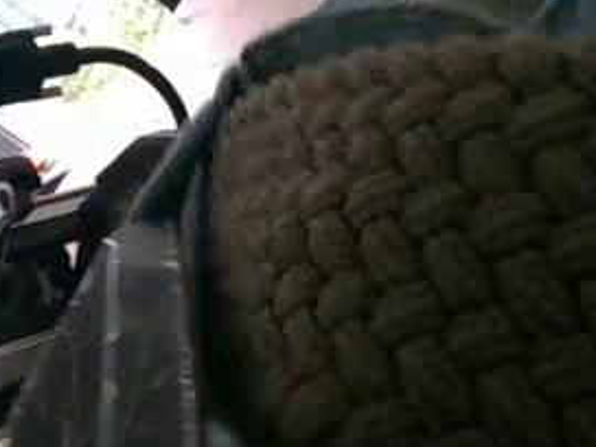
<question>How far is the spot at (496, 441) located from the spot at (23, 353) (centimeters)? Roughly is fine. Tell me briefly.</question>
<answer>The distance separating the spot at (496, 441) and the spot at (23, 353) is roughly 13 cm.</answer>
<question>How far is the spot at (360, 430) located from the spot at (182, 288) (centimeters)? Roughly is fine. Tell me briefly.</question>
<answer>The distance separating the spot at (360, 430) and the spot at (182, 288) is roughly 2 cm.</answer>
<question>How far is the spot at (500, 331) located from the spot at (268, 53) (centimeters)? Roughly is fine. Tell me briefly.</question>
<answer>The distance separating the spot at (500, 331) and the spot at (268, 53) is roughly 4 cm.</answer>
